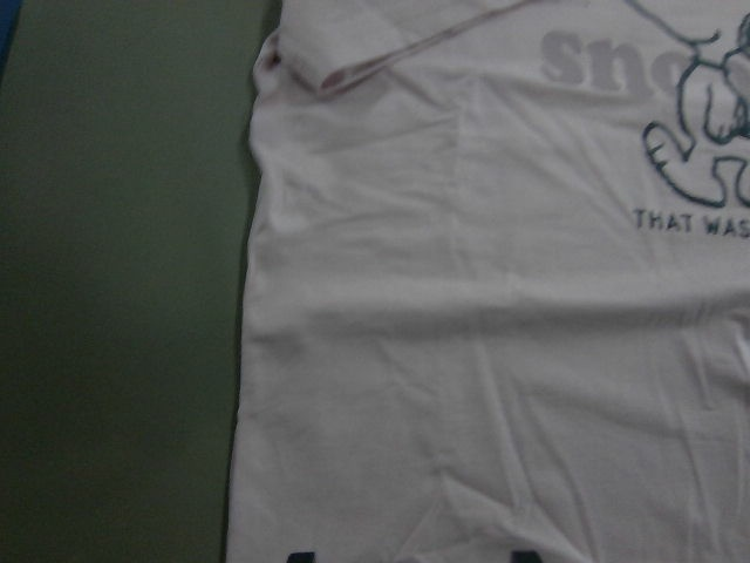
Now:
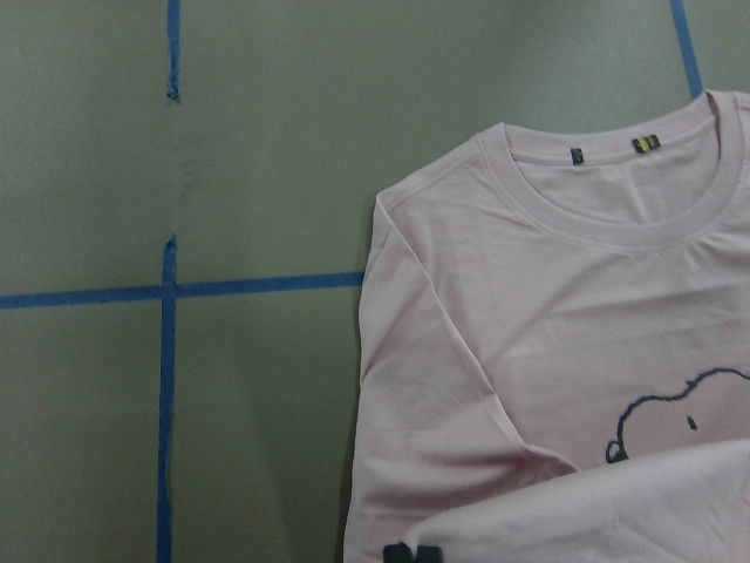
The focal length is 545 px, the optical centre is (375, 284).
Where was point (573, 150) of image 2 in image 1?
out of view
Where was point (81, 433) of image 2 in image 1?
out of view
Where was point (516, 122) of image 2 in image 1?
out of view
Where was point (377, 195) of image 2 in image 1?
out of view
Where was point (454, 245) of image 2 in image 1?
out of view
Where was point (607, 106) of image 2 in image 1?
out of view
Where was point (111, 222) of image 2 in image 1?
out of view
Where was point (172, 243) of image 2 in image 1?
out of view
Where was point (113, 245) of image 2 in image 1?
out of view
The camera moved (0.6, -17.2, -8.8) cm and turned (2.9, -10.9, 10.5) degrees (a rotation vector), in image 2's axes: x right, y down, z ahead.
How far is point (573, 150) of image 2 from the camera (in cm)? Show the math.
In image 1: out of view, so can't triangulate
Depth by eye ≈ 39.8 cm
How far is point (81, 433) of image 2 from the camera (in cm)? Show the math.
In image 1: out of view, so can't triangulate
Depth by eye ≈ 37.2 cm
